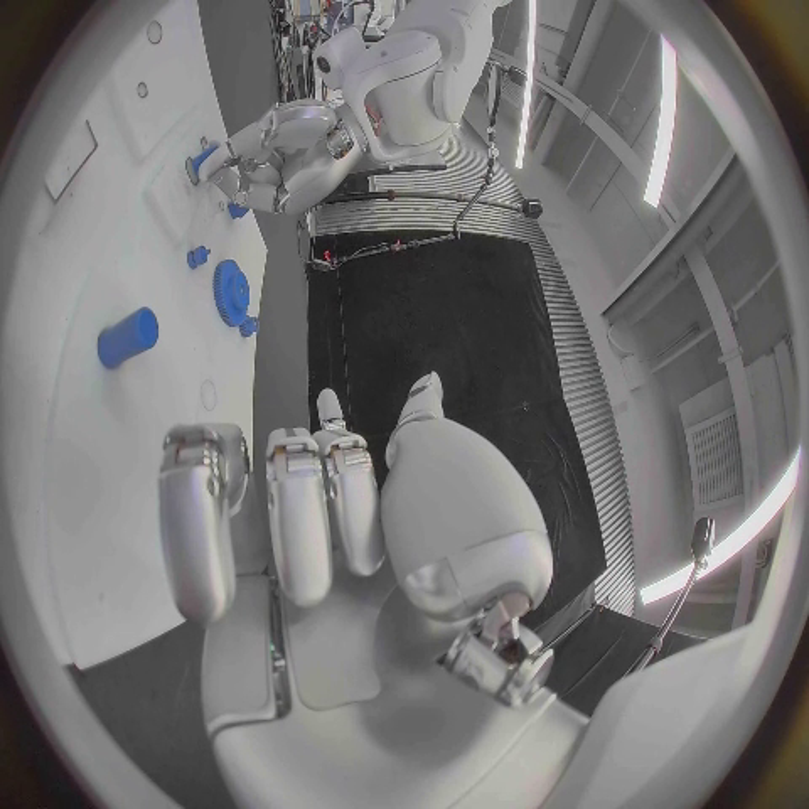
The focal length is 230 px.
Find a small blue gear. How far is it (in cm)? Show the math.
Location: (231, 290)
Endpoints: (230, 260), (230, 326)
Size in the image = 326 − 260 = 66 px
Real size ≈ 6.0 cm
Distance = focal length × real size / size in the image = 230 × 6.0 / 66 = 20.9 cm
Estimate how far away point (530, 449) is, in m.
0.991
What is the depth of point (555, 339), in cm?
119.8
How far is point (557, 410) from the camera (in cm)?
106.7
